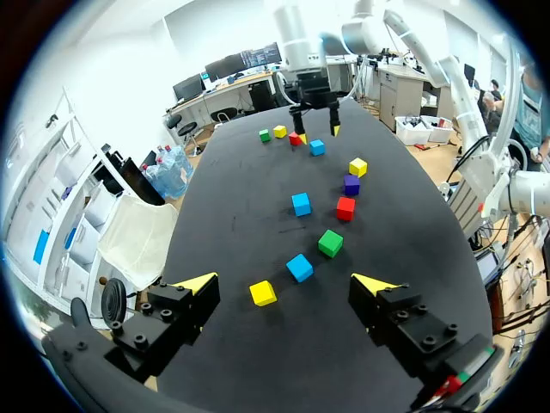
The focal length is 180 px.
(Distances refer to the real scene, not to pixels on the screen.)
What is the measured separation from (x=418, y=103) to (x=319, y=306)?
2290mm

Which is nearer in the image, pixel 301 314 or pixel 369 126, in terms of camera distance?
pixel 301 314

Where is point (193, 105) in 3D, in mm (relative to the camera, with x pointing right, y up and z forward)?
(-1668, 1952, 2651)

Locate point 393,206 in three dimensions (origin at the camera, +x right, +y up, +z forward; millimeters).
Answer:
(227, 9, 327)

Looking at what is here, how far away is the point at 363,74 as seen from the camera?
72.49 inches

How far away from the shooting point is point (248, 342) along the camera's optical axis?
22.8 centimetres

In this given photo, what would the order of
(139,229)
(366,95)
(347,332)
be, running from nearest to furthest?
(347,332) < (139,229) < (366,95)

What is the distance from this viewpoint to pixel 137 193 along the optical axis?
139.8 centimetres

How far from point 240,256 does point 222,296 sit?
85 mm

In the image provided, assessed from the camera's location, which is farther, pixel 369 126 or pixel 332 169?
pixel 369 126

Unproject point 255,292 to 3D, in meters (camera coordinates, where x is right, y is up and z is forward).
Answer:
(-0.043, -0.126, 0.254)

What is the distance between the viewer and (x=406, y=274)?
240mm

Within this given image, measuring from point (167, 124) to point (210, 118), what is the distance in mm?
1052

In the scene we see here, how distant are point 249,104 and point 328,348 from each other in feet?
10.900

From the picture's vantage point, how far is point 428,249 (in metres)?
0.251

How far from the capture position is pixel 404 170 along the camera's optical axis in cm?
37.7

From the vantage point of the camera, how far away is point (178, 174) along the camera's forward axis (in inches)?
67.85

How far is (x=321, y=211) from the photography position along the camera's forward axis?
14.15 inches

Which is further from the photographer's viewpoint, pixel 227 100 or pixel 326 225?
pixel 227 100

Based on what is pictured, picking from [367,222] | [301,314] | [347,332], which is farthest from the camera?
[367,222]

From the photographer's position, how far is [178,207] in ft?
5.664

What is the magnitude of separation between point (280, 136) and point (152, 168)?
181.1 cm

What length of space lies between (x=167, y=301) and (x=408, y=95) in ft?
7.457
